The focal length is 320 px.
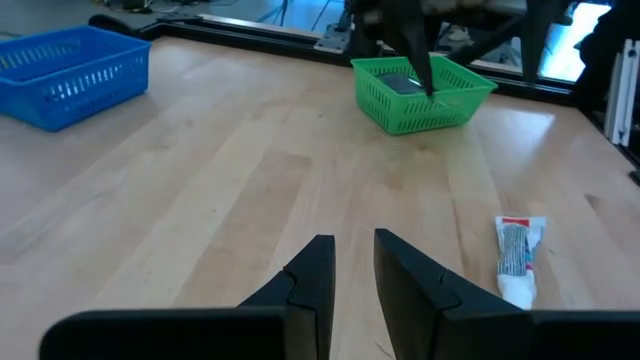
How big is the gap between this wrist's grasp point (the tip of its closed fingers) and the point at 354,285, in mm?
125

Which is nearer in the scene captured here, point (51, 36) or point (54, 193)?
point (54, 193)

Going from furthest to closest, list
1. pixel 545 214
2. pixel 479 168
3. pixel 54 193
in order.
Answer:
pixel 479 168 → pixel 545 214 → pixel 54 193

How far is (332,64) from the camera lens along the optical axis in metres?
0.562

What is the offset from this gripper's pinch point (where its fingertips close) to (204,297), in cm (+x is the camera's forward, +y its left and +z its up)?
(9.5, 8.5, -5.3)

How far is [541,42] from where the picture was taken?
8.71 inches

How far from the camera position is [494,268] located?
248 mm

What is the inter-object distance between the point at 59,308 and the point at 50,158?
17.0 cm

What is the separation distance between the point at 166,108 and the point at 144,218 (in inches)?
7.29

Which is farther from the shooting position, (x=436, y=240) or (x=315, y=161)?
(x=315, y=161)

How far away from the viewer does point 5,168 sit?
275mm

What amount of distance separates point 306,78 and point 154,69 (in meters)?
0.223

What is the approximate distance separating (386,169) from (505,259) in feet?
0.463

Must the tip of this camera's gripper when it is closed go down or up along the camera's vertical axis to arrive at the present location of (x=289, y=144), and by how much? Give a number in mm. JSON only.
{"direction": "up", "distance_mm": 62}

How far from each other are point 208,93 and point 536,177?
41.0 centimetres

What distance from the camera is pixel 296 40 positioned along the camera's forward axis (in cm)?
59.0

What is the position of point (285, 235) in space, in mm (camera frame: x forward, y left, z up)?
(252, 29, -40)

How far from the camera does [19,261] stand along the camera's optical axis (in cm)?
21.0

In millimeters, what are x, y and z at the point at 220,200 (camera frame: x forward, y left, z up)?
(274, 86, -14)

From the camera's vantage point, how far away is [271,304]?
6.0 cm

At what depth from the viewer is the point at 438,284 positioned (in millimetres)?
68

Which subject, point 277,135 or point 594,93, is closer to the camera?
point 277,135

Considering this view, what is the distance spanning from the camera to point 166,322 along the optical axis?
36mm

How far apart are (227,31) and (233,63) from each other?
114 millimetres

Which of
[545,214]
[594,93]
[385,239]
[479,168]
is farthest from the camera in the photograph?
[594,93]

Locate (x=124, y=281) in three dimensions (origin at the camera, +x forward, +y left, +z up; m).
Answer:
(0.207, 0.128, -0.063)

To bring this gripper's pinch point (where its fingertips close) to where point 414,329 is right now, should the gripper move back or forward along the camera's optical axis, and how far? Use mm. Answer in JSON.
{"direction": "back", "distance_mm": 39}
